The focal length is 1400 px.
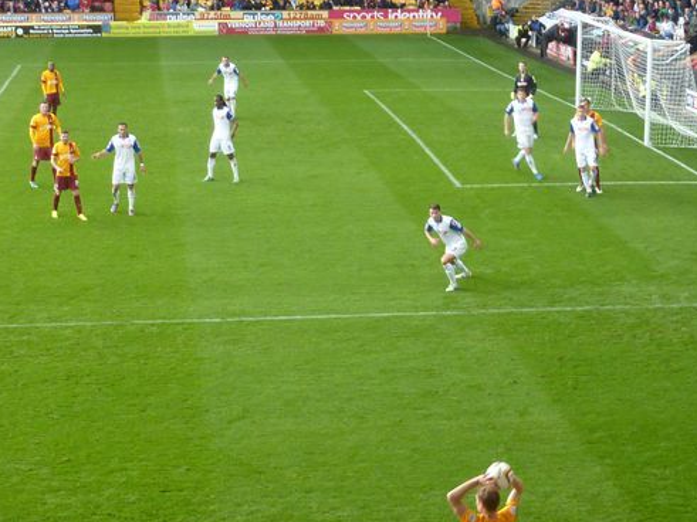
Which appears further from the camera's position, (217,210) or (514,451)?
(217,210)

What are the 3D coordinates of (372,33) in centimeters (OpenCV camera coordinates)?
(104, -986, 6053)

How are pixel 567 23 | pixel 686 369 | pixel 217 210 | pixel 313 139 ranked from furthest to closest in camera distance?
pixel 567 23
pixel 313 139
pixel 217 210
pixel 686 369

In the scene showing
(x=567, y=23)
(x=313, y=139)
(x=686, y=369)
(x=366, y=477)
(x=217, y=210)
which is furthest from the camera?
(x=567, y=23)

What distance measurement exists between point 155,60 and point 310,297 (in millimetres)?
31015

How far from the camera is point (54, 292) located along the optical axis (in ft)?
69.9

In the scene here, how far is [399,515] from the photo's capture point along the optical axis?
542 inches

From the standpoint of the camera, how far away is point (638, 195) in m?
28.1

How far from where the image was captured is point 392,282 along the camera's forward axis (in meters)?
21.8

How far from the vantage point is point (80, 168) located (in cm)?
3092

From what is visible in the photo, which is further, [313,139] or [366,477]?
[313,139]

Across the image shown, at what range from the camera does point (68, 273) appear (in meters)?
22.4

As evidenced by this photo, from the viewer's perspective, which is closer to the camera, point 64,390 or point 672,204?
point 64,390

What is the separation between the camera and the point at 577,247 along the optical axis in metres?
23.9

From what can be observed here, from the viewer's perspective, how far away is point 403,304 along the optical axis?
67.8ft

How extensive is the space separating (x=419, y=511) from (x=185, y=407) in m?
3.80

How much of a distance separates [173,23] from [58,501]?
47.8 m

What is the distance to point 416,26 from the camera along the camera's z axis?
6093 cm

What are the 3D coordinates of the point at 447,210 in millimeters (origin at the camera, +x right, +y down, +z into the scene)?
(1899, -962, 26665)

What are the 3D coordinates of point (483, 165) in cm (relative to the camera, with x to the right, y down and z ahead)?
(299, -212, 3093)

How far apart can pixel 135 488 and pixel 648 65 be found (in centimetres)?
2263

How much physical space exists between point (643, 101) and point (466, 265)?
57.7 feet

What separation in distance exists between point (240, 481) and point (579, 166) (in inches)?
595
